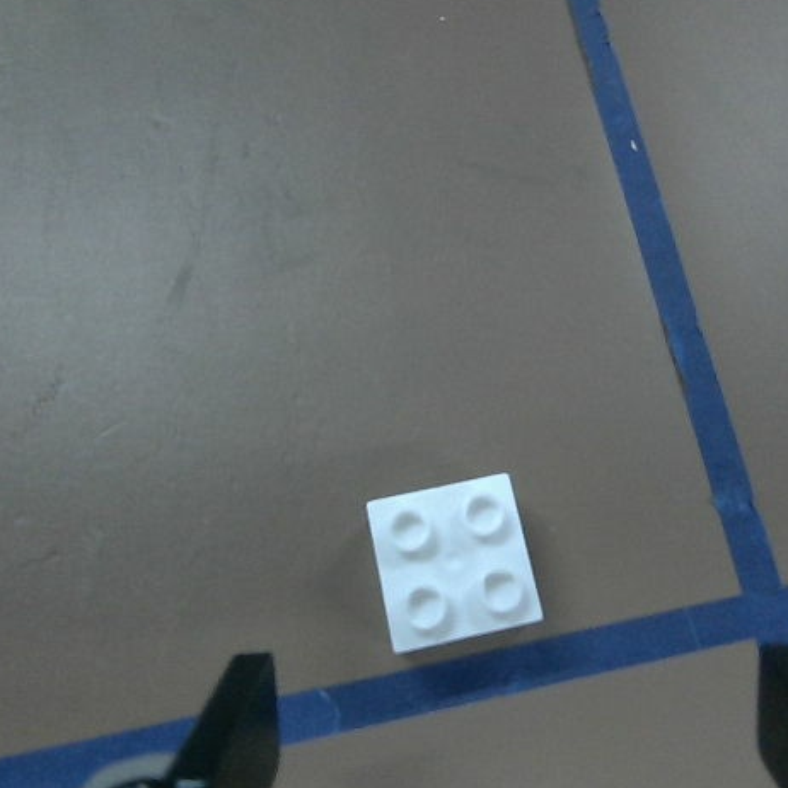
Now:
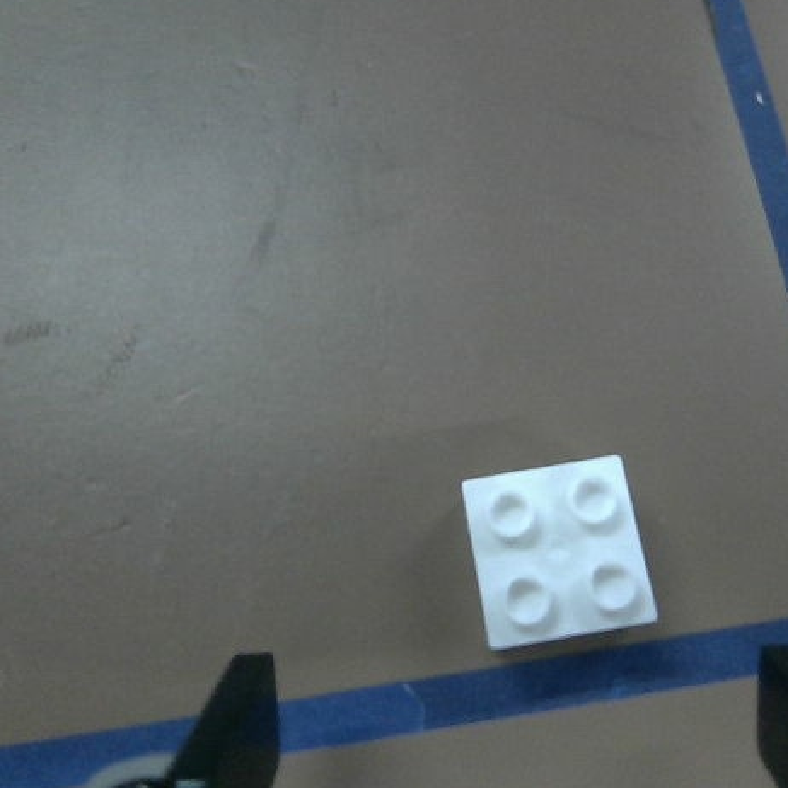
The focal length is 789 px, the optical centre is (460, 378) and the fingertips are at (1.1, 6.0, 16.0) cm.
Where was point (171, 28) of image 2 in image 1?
[89, 84]
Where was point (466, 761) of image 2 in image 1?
[379, 758]
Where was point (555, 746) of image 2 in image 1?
[458, 739]
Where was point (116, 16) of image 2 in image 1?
[35, 73]
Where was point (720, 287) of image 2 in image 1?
[600, 317]
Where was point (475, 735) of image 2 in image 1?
[387, 734]
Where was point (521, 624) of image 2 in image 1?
[421, 629]
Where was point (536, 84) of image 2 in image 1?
[432, 135]
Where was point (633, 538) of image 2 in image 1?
[520, 546]
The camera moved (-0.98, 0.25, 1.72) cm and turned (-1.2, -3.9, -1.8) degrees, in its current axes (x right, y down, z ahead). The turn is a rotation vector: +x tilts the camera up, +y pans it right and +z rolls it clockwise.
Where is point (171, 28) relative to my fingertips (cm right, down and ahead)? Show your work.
Match in image 1: (89, 84)
Lens distortion: small
Corrected for the turn = (89, 84) rotated by (1.2, 3.9, 1.8) degrees = (159, 63)
Shift in y = 63 − 28 = 35 px
Pixels from centre = 63 − 378 = -315 px
Depth = (focal length × move down − pixels from centre × move ahead) / shift = (789 × 0.25 − (-315) × 1.72) / 35 = (197.25 − (-541.8)) / 35 = 739.05 / 35 = 21.1 cm
Right of the camera = (x − centre x) × depth / focal length = (171 − 460) × 21.1 / 789 = -7.7 cm
Down from the camera = (y − centre y) × depth / focal length = (28 − 378) × 21.1 / 789 = -9.4 cm
Offset = (right, down, depth) − fingertips = (-7.7, -9.4, 21.1) − (1.1, 6.0, 16.0) = (-8.8, -15.4, 5.1) cm
Between the fingers? no
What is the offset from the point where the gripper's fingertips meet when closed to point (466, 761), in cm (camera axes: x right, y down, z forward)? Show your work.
Match in image 1: (379, 758)
Lens distortion: small
Corrected for the turn = (379, 758) rotated by (1.2, 3.9, 1.8) degrees = (422, 734)
Shift in x = 422 − 466 = -44 px
Pixels from centre = 422 − 460 = -38 px
Depth = (focal length × move right − pixels from centre × move ahead) / shift = (789 × (-0.98) − (-38) × 1.72) / (-44) = (-773.22 − (-65.36)) / (-44) = -707.86 / (-44) = 16.1 cm
Right of the camera = (x − centre x) × depth / focal length = (466 − 460) × 16.1 / 789 = 0.1 cm
Down from the camera = (y − centre y) × depth / focal length = (761 − 378) × 16.1 / 789 = 7.8 cm
Offset = (right, down, depth) − fingertips = (0.1, 7.8, 16.1) − (1.1, 6.0, 16.0) = (-1.0, 1.8, 0.1) cm
Between the fingers? no
